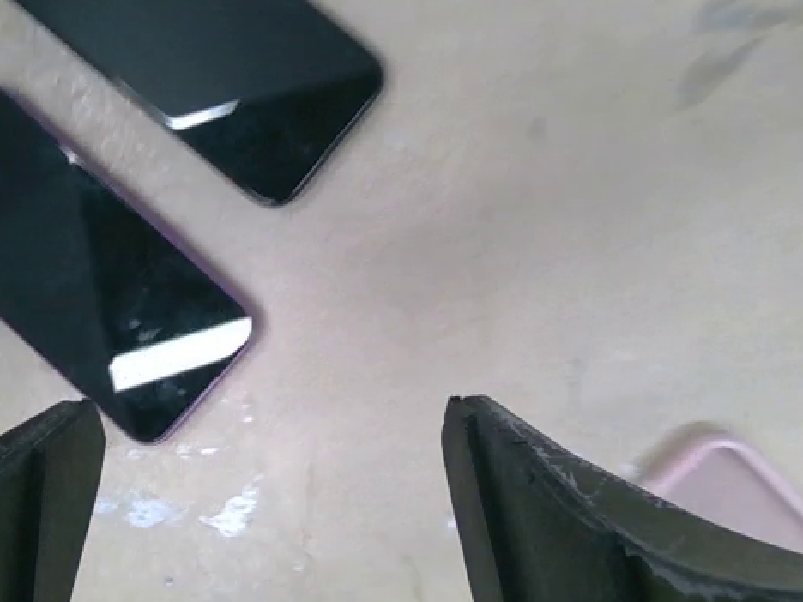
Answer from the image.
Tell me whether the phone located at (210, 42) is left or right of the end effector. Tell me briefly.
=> I'm going with left.
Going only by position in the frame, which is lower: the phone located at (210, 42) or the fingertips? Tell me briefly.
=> In the frame, the fingertips appear lower than the phone located at (210, 42).
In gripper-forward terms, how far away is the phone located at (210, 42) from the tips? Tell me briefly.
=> Something like 171 mm.
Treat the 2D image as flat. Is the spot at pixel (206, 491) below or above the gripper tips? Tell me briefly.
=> The spot at pixel (206, 491) appears below the gripper tips in the 2D image.
